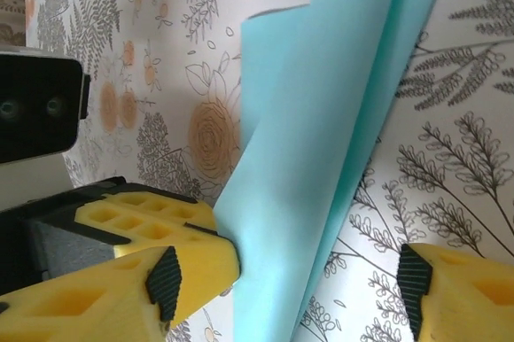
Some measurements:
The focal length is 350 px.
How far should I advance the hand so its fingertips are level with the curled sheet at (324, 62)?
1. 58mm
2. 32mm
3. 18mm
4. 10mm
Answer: 2
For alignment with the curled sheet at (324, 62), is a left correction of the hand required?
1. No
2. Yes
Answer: 1
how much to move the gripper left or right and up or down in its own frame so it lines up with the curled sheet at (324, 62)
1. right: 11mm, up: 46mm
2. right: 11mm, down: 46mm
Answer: 1
